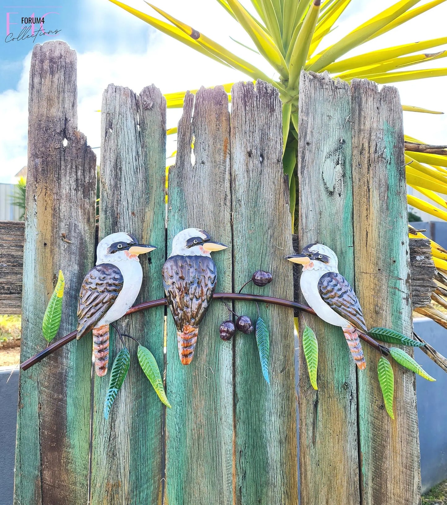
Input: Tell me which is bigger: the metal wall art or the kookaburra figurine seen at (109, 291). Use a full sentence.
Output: Setting the metal wall art against the kookaburra figurine seen at (109, 291), the bigger one is the metal wall art.
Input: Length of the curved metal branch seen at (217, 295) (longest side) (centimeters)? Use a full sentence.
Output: A ruler laid along the curved metal branch seen at (217, 295) would read about 73.8 cm.
